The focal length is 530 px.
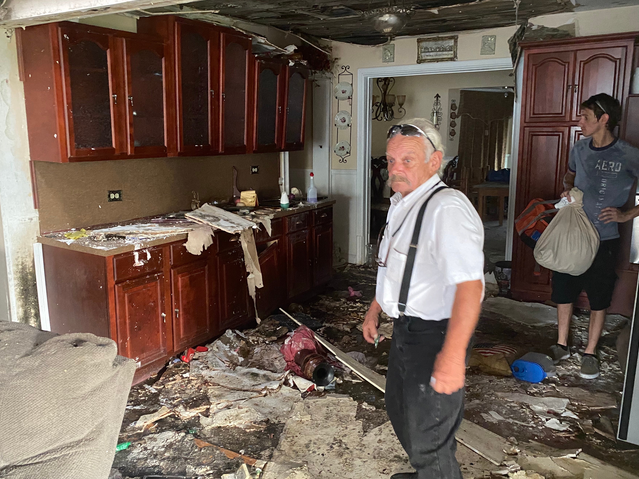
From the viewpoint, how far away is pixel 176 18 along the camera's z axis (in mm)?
3469

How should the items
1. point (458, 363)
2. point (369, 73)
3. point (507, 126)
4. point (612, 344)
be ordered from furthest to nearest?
1. point (507, 126)
2. point (369, 73)
3. point (612, 344)
4. point (458, 363)

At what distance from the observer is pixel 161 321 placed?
328 centimetres

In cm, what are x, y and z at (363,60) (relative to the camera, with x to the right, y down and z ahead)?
(46, -190, 561)

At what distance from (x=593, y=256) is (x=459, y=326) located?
211cm

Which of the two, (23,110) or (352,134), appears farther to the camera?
(352,134)

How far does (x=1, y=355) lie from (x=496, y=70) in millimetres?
6763

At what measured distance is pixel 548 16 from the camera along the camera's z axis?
14.8 feet

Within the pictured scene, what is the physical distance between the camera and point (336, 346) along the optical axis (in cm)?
380

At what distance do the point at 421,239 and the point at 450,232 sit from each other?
4.5 inches

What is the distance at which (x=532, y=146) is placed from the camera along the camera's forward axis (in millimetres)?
4444

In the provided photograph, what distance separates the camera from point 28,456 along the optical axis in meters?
1.47

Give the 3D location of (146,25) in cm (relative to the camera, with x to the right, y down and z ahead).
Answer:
(-116, -143, 350)

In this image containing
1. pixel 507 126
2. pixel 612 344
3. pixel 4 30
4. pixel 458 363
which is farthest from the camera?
pixel 507 126

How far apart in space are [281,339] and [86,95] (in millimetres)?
2066

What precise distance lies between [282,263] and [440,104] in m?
5.19

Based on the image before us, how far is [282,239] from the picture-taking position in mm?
4331

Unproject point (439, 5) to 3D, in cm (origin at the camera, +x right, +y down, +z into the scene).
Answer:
(93, -182, 412)

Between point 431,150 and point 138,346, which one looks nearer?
point 431,150

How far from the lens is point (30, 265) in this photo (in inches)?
125

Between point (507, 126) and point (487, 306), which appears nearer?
point (487, 306)

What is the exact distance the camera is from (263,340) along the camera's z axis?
3.82m

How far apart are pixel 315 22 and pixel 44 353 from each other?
3.88 m
